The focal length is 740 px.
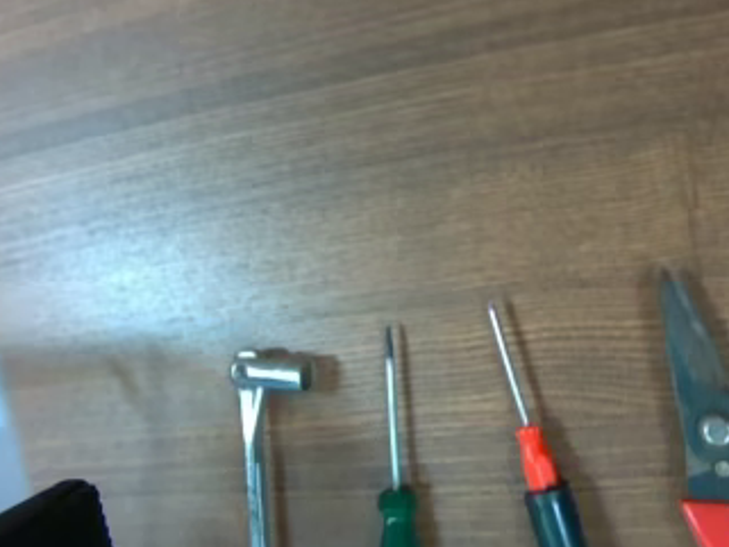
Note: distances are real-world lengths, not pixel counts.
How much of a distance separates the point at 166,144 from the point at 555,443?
0.717 feet

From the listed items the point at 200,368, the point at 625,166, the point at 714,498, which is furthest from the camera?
the point at 200,368

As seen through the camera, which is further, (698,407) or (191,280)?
(191,280)

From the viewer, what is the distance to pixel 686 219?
26.3 cm

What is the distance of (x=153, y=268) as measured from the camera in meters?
0.35

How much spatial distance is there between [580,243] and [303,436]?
0.14 meters

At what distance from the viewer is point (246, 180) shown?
33.5 centimetres

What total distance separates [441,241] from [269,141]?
0.302ft

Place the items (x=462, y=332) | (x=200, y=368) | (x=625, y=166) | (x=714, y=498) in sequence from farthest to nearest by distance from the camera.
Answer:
(x=200, y=368) → (x=462, y=332) → (x=625, y=166) → (x=714, y=498)

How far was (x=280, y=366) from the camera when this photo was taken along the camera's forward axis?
30.8 centimetres

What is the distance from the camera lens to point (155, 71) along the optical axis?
35.7 cm

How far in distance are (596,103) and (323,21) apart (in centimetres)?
12.6

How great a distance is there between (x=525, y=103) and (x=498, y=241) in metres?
0.06

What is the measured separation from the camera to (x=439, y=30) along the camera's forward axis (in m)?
0.30

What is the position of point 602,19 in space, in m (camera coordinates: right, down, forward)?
(0.094, -0.101, 0.279)

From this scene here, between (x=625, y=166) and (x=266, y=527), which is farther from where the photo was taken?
(x=266, y=527)

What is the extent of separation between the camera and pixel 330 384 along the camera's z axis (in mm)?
314

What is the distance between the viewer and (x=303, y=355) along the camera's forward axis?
0.32 m

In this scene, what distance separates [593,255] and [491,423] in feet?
0.25

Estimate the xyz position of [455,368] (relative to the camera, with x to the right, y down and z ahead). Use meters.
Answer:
(0.037, 0.038, 0.294)

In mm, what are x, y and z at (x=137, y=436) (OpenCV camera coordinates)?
(-100, 73, 349)

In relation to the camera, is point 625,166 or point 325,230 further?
point 325,230

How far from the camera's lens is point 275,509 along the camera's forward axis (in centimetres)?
32.1
